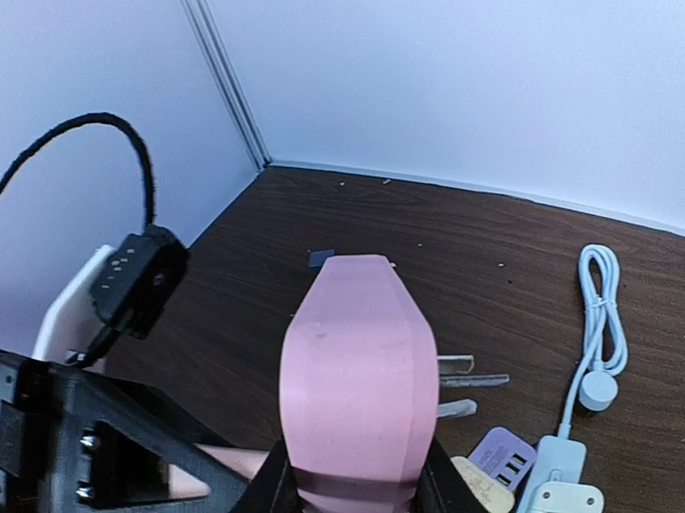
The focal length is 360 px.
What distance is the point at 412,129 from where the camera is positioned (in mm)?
541

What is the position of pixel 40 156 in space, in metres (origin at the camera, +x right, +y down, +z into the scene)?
(-0.450, -0.143, 0.385)

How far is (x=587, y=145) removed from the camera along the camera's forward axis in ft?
1.319

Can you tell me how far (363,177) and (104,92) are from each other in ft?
1.527

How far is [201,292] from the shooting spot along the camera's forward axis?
0.517 meters

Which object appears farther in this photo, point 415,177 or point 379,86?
point 415,177

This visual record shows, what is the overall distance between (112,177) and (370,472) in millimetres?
610

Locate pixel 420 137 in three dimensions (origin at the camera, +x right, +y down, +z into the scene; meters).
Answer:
(0.114, -0.183, 0.543)

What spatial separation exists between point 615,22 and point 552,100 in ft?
0.454

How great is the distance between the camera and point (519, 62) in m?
0.381

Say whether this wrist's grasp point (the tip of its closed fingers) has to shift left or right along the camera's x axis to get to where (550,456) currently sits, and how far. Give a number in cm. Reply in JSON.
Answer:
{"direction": "right", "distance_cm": 16.8}

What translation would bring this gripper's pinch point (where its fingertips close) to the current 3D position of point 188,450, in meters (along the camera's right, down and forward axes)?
(-0.059, 0.016, 0.017)

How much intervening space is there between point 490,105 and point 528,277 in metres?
0.238

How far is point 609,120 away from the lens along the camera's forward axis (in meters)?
0.360

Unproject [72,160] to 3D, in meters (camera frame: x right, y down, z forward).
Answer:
(-0.423, -0.143, 0.434)

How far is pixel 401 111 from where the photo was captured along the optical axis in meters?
0.528

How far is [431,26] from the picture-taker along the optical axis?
40.6 centimetres

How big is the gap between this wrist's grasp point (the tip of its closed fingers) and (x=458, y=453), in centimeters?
25.4

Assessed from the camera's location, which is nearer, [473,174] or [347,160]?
[473,174]

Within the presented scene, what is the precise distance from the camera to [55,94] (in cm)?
37.9

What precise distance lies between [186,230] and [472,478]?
64.1 cm

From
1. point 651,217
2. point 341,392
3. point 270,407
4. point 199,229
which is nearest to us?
point 341,392

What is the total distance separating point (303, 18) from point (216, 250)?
404 millimetres

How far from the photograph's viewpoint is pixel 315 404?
0.214 ft

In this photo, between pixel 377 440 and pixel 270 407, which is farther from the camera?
pixel 270 407

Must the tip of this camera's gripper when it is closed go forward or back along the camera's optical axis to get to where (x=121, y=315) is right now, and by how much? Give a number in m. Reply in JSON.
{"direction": "forward", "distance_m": 0.045}

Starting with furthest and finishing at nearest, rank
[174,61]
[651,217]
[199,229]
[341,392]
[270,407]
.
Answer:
[199,229] → [174,61] → [651,217] → [270,407] → [341,392]
